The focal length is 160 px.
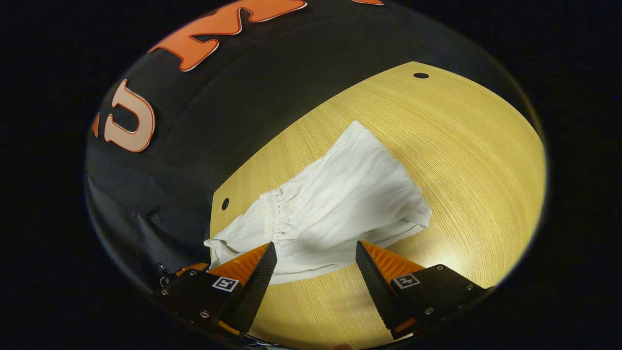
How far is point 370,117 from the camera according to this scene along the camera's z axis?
346 mm

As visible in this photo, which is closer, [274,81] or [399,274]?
[399,274]

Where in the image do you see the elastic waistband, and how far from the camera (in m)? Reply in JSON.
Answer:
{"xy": [271, 214], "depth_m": 0.296}

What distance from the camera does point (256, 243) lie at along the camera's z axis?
31.6 cm

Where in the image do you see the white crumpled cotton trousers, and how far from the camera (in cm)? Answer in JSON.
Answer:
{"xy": [331, 214], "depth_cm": 22.5}

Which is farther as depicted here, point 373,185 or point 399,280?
point 373,185

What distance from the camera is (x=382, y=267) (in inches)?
3.45

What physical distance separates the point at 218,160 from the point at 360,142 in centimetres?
56.7

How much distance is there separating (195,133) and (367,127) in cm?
56.4

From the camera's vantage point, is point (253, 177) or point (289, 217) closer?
point (289, 217)

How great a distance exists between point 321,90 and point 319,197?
1.373 ft

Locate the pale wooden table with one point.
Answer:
(467, 160)

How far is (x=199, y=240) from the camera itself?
61.4cm

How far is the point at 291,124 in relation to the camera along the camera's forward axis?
21.44 inches

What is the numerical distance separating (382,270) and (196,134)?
25.12 inches

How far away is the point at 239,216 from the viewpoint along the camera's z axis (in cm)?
41.7

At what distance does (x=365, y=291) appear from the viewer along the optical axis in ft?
0.566

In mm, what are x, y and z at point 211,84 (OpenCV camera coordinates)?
(-298, -317, 302)

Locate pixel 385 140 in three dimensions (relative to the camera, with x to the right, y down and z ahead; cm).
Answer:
(15.5, -9.2, 29.2)

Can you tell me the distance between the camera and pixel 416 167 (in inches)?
9.00
